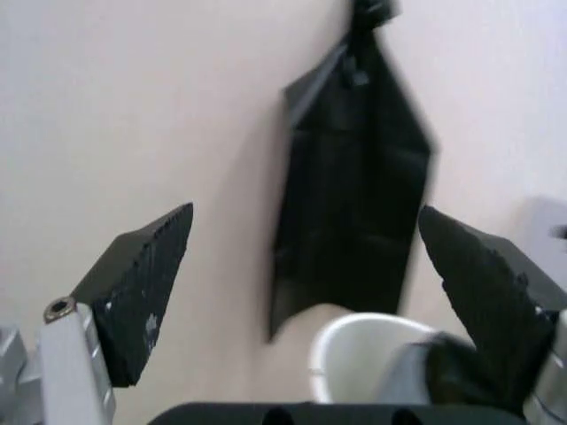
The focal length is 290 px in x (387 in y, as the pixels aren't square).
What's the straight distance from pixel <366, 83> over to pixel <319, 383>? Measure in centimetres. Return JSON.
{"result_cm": 32.1}
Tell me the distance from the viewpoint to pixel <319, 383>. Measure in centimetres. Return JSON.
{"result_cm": 29.5}
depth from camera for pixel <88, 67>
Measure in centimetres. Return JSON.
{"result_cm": 31.6}
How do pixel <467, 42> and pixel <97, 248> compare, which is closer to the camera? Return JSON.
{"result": "pixel <97, 248>"}
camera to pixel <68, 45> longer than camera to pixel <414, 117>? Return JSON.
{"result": false}
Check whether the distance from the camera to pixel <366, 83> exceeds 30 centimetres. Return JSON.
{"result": true}
